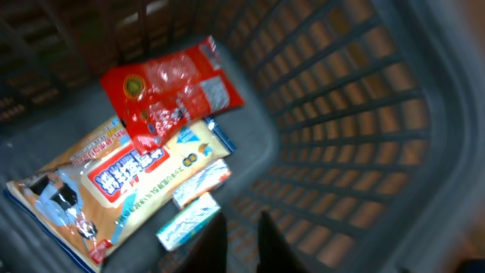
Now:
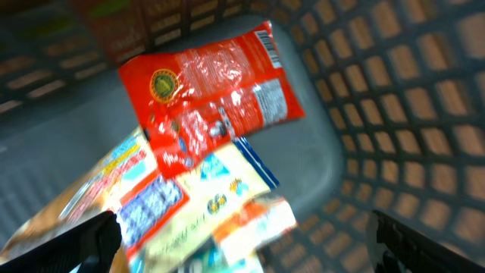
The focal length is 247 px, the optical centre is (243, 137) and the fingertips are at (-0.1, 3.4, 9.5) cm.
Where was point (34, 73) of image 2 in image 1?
[37, 82]
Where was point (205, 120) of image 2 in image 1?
[166, 108]
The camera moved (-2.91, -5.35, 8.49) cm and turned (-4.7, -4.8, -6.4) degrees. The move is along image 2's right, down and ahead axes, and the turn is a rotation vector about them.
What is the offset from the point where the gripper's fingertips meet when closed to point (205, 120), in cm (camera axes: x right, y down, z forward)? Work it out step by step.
In image 1: (166, 108)
Lens distortion: small
With the camera's turn undone = (166, 108) rotated by (4.7, 4.8, 6.4) degrees = (192, 81)
Parallax in y = 81 − 120 = -39 px
Pixels from centre = 81 − 137 = -56 px
Depth = (focal length × move down − pixels from centre × move ahead) ÷ parallax = (247 × (-5.35) − (-56) × 8.49) ÷ (-39) = (-1321.45 − (-475.44)) ÷ (-39) = -846.01 ÷ (-39) = 21.7 cm
Right of the camera = (x − centre x) × depth ÷ focal length = (205 − 243) × 21.7 ÷ 247 = -3.3 cm
Down from the camera = (y − centre y) × depth ÷ focal length = (120 − 137) × 21.7 ÷ 247 = -1.5 cm
Offset = (right, down, depth) − fingertips = (-3.3, -1.5, 21.7) − (-0.1, 3.4, 9.5) = (-3.2, -4.9, 12.2) cm
Between the fingers? no
